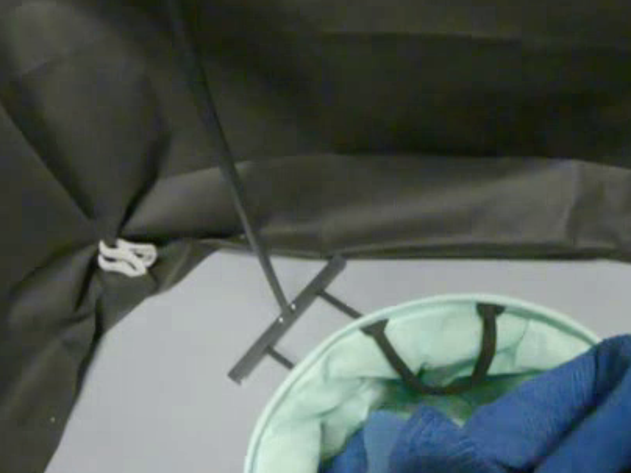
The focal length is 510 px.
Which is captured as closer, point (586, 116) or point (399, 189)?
point (586, 116)

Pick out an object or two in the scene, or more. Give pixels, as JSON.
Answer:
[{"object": "blue cloth", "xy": [561, 459]}, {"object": "mint hamper", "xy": [299, 433]}]

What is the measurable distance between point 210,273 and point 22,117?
50.6 cm

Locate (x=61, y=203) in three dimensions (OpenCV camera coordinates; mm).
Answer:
(-469, -82, 834)

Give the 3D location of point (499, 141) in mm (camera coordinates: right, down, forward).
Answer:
(248, -157, 653)

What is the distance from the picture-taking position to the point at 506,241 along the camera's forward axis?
83.5 centimetres

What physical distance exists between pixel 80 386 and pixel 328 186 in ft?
2.131

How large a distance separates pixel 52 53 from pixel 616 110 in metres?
0.798

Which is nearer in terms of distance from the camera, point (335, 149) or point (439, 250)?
point (335, 149)

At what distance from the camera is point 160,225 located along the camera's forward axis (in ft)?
3.034

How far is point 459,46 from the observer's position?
542 mm

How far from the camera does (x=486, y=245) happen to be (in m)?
0.852

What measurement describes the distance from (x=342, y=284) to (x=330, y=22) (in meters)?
0.541

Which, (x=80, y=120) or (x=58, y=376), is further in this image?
(x=58, y=376)

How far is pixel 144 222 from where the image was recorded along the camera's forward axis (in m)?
0.911

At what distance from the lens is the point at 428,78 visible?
591 mm

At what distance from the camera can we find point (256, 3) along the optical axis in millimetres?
537

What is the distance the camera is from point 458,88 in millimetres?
592
